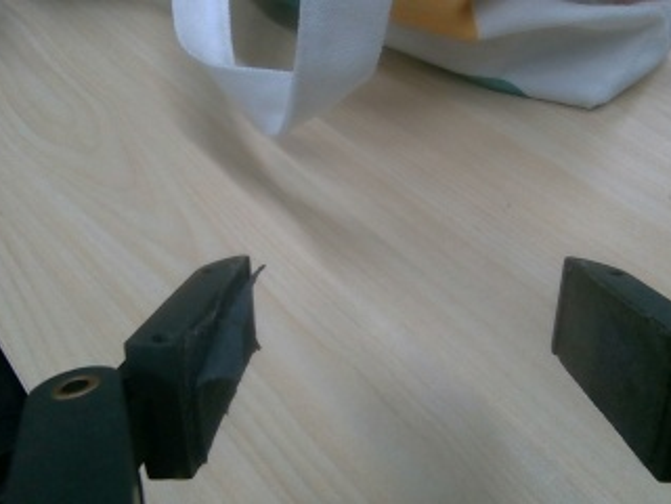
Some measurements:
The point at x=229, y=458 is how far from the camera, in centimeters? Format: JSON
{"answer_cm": 12.6}
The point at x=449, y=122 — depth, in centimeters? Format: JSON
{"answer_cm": 19.6}
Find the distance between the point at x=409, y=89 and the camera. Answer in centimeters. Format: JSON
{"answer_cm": 21.0}
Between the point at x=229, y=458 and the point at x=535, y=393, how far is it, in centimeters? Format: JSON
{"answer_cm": 8.9}
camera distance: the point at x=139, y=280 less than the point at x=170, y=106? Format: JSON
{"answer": true}
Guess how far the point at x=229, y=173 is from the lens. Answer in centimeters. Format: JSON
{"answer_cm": 18.7}
